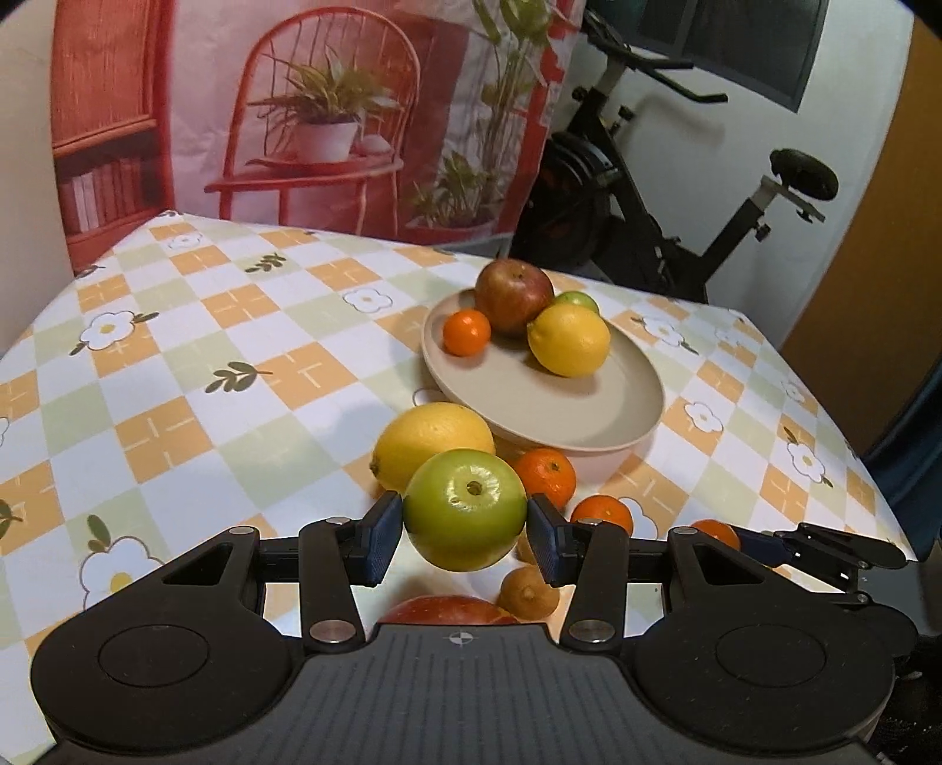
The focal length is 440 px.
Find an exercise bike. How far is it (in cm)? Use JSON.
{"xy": [567, 226], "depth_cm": 133.3}
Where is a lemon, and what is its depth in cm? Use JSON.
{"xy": [570, 338], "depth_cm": 31.4}
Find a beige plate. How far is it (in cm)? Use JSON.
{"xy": [610, 410], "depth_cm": 33.4}
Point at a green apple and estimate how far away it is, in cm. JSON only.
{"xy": [465, 500], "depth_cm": 13.9}
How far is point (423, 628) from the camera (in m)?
0.06
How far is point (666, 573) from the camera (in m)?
0.09
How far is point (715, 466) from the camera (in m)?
0.32
